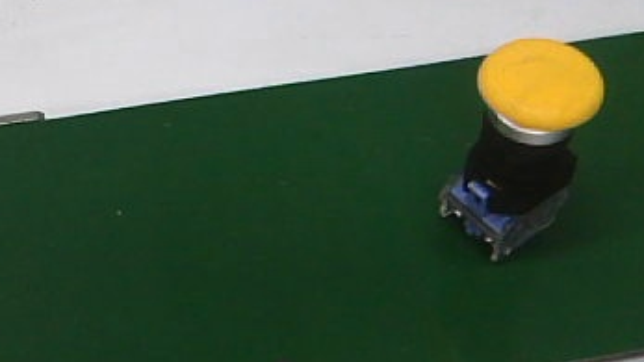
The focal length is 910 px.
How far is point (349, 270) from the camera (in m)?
0.330
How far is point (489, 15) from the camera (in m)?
0.512
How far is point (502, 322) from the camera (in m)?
0.316
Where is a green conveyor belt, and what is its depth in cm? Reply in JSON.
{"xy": [58, 281], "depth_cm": 32.9}
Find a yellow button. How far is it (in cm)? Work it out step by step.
Pixel: (537, 82)
Endpoints: (479, 85), (602, 85)
Size in the image = 602 - 479 = 123 px
Physical size ≈ 3.6 cm
Depth = focal length * physical size / size in the image = 910 * 3.6 / 123 = 26.6 cm
